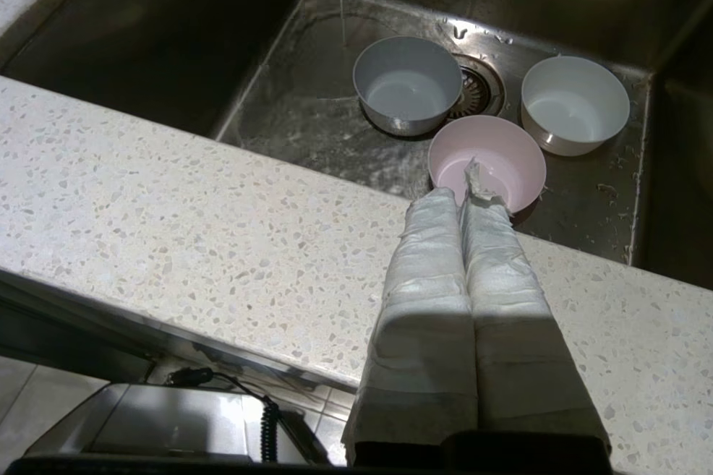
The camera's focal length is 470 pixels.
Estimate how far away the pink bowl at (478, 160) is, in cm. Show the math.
Actual size ≈ 12.6 cm
Endpoints: (429, 153), (545, 170)
Size in the image = √((545 - 429)² + (170 - 153)²) = 117 px
Distance = focal length · actual size / size in the image = 470 · 12.6 / 117 = 50.6 cm
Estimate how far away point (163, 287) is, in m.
0.210
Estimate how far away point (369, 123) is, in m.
0.554
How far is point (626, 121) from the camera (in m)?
0.572
